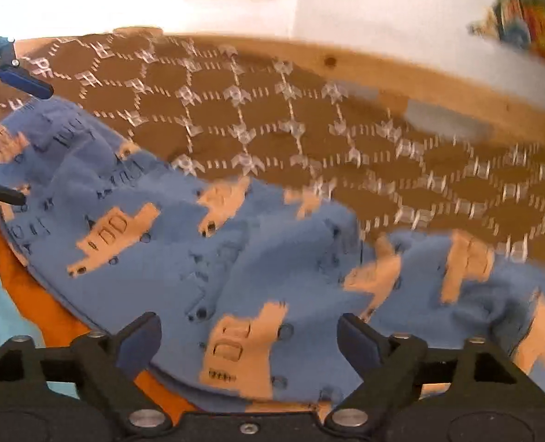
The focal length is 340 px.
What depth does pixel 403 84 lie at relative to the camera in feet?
1.528

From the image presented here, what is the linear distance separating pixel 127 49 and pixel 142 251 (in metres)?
0.386

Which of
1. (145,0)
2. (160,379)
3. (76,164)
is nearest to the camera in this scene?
(160,379)

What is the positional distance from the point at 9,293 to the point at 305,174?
335 mm

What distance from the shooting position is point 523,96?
1.416 ft

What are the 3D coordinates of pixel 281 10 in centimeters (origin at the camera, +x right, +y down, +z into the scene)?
(2.3, -39.4, 55.8)

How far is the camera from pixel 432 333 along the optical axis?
23.0 cm

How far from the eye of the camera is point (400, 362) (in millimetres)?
76

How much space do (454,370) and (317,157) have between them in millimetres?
379

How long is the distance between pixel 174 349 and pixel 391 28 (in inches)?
22.46

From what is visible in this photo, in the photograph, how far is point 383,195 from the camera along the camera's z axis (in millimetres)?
362

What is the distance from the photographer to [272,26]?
22.75 inches

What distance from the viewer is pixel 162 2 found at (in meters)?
0.644

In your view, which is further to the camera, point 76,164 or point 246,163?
point 246,163

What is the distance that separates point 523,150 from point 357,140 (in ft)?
0.838

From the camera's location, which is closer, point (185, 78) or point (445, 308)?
point (445, 308)

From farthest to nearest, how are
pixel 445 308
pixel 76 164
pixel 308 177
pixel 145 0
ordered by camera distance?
pixel 145 0, pixel 308 177, pixel 76 164, pixel 445 308

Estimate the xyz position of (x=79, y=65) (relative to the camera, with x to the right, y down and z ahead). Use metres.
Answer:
(-0.276, -0.231, 0.406)

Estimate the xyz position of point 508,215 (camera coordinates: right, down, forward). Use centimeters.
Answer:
(24.3, -0.9, 29.2)

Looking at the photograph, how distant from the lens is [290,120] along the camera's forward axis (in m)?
0.477

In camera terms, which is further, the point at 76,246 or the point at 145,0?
the point at 145,0

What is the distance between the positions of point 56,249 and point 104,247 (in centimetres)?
4.7

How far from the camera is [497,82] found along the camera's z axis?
0.447 meters
